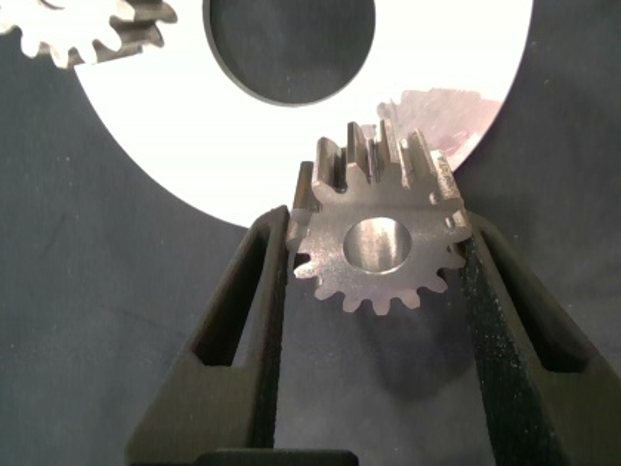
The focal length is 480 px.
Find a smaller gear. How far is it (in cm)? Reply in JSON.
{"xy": [374, 238], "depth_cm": 11.6}
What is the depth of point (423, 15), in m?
0.14
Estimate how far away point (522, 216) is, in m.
0.17
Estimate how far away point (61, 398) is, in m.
0.22
